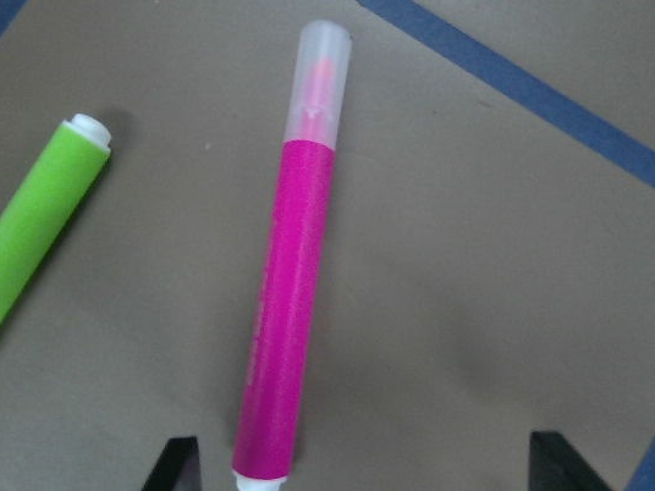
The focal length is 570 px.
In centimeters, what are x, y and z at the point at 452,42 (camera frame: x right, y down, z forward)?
(3.9, -6.3, 17.8)

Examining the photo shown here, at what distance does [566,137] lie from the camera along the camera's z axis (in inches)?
6.90

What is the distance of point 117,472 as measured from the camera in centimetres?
16.1

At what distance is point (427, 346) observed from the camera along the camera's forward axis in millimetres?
167

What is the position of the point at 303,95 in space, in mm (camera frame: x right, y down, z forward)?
(-7, -43, 165)

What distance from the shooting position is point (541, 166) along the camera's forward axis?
0.17m

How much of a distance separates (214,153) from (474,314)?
9.2 cm

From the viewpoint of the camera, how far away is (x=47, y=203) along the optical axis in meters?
0.16

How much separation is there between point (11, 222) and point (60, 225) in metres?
0.01

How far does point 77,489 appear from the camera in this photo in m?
0.16

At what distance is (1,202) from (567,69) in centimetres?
17.8

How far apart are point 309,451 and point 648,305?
0.11 meters

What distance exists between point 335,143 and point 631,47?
0.324 ft

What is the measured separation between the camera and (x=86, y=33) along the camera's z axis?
17.6cm

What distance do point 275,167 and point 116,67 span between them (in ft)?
0.19

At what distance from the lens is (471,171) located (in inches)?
6.83

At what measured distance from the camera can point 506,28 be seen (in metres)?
0.18

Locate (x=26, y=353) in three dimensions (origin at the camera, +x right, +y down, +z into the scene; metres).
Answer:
(-0.088, 0.032, 0.165)
